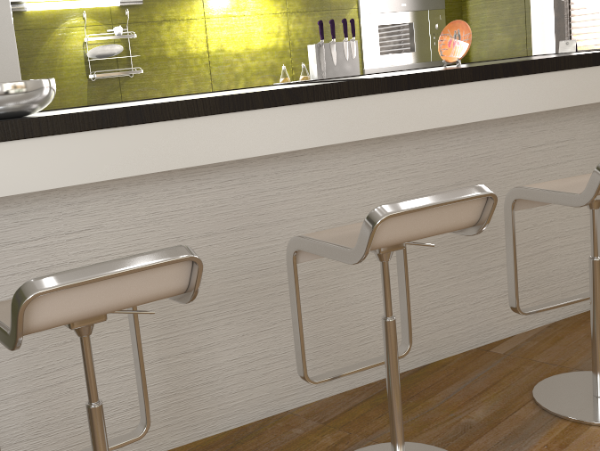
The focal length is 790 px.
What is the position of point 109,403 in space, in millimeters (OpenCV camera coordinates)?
(-601, 559, 2467)

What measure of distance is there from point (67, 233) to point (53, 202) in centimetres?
10

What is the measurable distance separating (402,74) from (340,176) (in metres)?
0.44

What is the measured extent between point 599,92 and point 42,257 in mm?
2221

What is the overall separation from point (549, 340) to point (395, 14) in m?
2.38

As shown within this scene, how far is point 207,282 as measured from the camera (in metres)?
2.60

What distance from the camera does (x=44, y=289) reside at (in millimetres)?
1441

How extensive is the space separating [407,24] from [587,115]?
1.72 metres

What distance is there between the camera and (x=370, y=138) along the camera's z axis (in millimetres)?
2878

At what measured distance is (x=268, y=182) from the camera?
267 centimetres

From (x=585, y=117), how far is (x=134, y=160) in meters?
2.12

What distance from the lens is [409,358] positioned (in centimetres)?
310

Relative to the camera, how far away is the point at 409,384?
298 cm

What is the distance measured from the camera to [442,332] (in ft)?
10.4

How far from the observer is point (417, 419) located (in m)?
2.69

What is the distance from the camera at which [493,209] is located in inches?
81.6

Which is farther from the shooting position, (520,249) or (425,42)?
(425,42)

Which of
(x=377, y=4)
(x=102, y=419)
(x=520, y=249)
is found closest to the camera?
(x=102, y=419)

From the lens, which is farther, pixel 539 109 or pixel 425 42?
pixel 425 42

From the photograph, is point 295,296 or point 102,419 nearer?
point 102,419

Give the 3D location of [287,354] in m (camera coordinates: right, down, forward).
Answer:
(-0.04, 0.45, 2.80)

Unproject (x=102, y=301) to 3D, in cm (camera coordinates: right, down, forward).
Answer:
(-40, 15, 158)

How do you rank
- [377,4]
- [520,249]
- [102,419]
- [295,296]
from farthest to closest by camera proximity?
1. [377,4]
2. [520,249]
3. [295,296]
4. [102,419]
